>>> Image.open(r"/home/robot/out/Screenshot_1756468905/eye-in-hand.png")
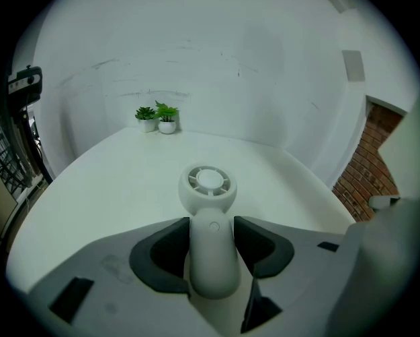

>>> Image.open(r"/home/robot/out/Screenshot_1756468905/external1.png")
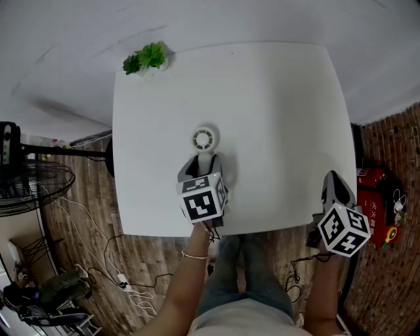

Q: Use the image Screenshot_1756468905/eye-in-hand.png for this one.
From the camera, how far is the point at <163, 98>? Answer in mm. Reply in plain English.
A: The camera sees the point at <163, 98> at a depth of 299 millimeters.
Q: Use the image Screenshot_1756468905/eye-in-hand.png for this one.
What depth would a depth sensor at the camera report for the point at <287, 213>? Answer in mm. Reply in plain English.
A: The camera's distance to the point at <287, 213> comes out to 138 millimeters.
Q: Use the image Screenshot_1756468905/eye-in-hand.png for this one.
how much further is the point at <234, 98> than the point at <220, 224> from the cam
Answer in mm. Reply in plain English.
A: Taking the point at <220, 224> as the reference, the point at <234, 98> is farther away by 245 millimeters.
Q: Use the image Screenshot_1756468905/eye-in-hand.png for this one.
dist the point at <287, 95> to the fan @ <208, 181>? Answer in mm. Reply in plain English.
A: As the crow flies, the point at <287, 95> to the fan @ <208, 181> is 513 millimeters.
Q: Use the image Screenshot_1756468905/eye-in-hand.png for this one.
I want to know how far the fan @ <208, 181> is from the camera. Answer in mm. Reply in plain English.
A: The camera is separated from the fan @ <208, 181> by 106 millimeters.
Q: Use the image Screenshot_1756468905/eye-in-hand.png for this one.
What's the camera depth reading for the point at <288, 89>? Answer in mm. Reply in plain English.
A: The distance between the lens and the point at <288, 89> is 302 millimeters.
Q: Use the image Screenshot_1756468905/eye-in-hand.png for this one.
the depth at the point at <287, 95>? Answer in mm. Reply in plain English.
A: Seen from the camera, the point at <287, 95> lies at a depth of 317 millimeters.
